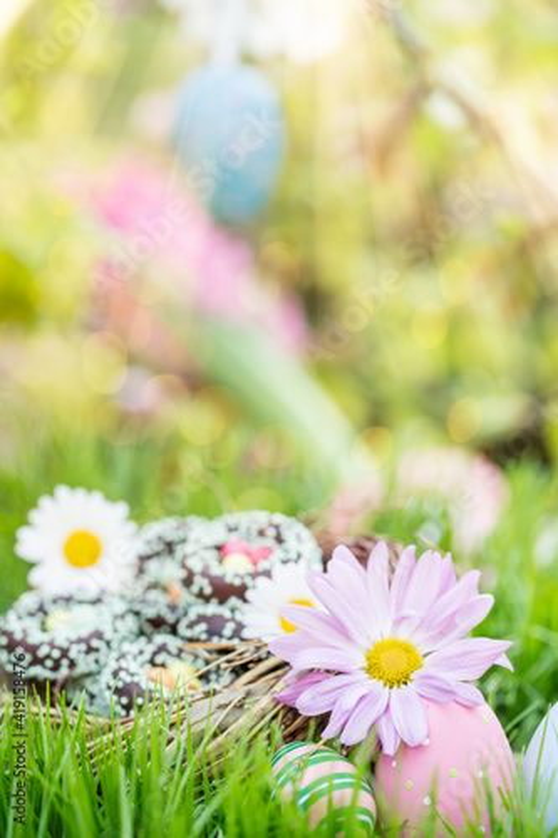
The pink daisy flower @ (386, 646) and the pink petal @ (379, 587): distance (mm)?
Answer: 17 millimeters.
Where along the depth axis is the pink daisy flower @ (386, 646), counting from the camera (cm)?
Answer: 37.3 centimeters.
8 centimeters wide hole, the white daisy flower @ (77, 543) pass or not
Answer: Yes.
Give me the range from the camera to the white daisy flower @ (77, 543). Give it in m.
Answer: 0.475 meters.
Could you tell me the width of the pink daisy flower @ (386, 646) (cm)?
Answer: 6.9 centimeters.
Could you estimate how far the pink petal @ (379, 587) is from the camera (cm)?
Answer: 37.8 centimeters.
